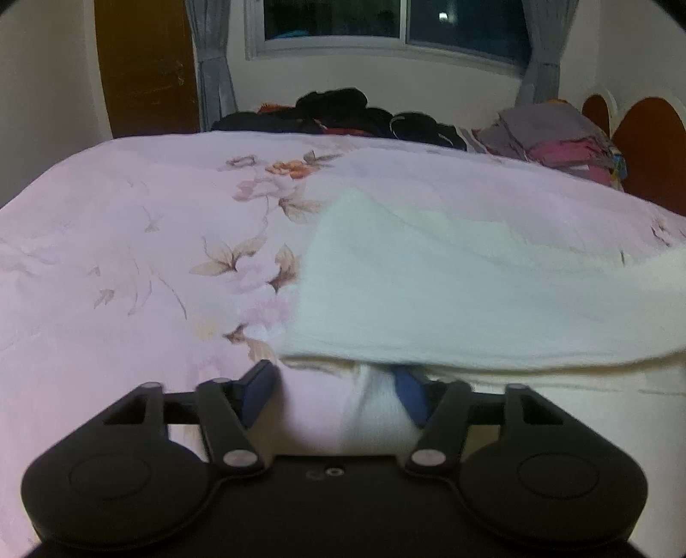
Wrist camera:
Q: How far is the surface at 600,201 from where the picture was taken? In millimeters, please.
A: 326 mm.
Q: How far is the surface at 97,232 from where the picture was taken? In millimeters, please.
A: 242 mm.
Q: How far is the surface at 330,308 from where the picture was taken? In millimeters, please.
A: 164 mm.
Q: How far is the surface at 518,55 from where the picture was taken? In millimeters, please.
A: 1223 mm.
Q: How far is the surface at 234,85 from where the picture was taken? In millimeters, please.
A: 1523 mm.
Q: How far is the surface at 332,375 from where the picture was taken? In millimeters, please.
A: 147 mm.
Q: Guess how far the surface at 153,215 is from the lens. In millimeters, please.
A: 263 mm.
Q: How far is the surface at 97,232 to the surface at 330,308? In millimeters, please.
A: 250 mm.
